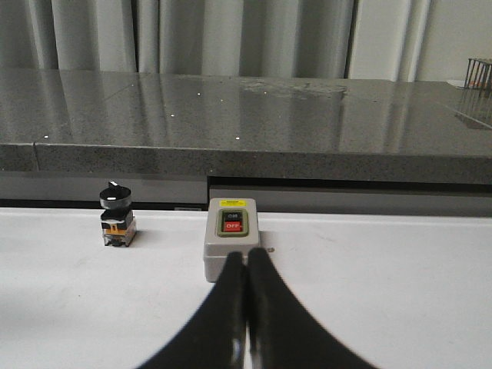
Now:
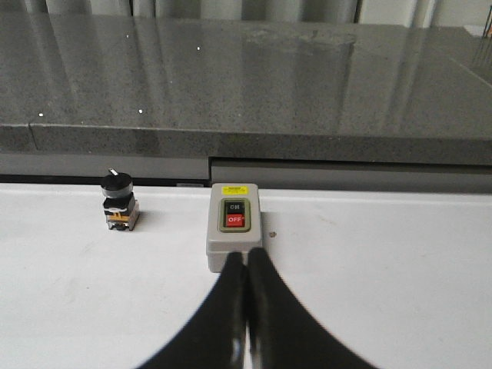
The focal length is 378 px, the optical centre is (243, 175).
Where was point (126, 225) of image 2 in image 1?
[122, 241]
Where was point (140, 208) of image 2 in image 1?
[137, 227]
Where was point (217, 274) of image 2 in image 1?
[214, 282]
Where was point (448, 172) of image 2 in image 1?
[443, 193]
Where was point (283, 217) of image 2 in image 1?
[281, 234]
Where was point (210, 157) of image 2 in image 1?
[208, 178]
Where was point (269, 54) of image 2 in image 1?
[265, 98]
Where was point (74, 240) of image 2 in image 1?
[69, 253]
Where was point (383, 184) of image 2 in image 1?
[380, 206]
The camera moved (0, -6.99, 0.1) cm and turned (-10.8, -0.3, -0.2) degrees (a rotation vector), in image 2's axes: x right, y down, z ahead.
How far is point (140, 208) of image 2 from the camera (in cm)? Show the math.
In image 1: (137, 227)
Lens distortion: small
Corrected for the turn = (137, 227) rotated by (10.8, 0.3, 0.2) degrees = (140, 155)
Shift in y = 155 - 208 = -53 px
Pixels from centre = 155 - 175 = -20 px
Depth = (focal length · move down - pixels from centre · move ahead) / shift = (378 · (-6.99) - (-20) · 0.1) / (-53) = (-2642.22 - (-2)) / (-53) = -2640.22 / (-53) = 49.8 cm
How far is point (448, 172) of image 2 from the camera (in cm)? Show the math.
In image 1: (443, 193)
Lens distortion: small
Corrected for the turn = (443, 193) rotated by (10.8, 0.3, 0.2) degrees = (447, 122)
Shift in y = 122 - 172 = -50 px
Pixels from centre = 122 - 175 = -53 px
Depth = (focal length · move down - pixels from centre · move ahead) / shift = (378 · (-6.99) - (-53) · 0.1) / (-50) = (-2642.22 - (-5.3)) / (-50) = -2636.92 / (-50) = 52.7 cm
